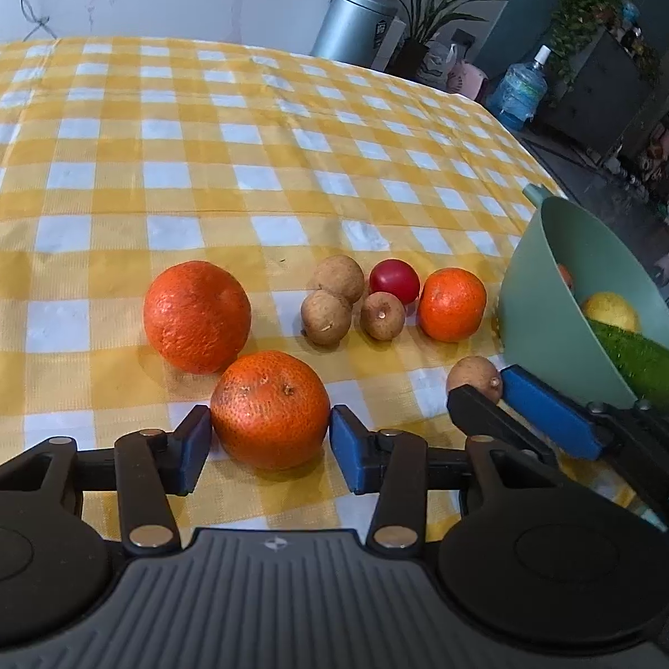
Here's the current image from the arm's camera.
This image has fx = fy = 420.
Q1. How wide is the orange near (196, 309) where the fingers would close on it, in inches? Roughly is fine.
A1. roughly 2 inches

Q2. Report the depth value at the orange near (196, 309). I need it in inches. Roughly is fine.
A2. The depth is 6 inches.

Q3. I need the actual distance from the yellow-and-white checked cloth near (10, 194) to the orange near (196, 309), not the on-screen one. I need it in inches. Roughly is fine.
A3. They're about 6 inches apart.

